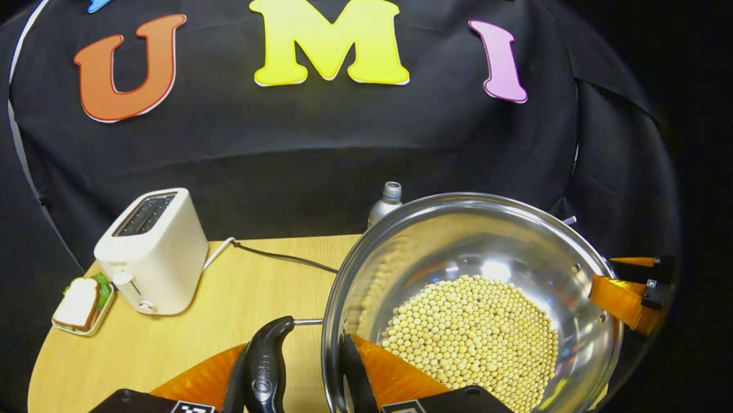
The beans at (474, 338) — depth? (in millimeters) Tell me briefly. It's roughly 184 mm from the lens.
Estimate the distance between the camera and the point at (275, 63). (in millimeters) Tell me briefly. 462 mm or so.
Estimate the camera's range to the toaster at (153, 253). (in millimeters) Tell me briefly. About 254 mm.
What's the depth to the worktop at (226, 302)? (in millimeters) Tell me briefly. Approximately 356 mm.
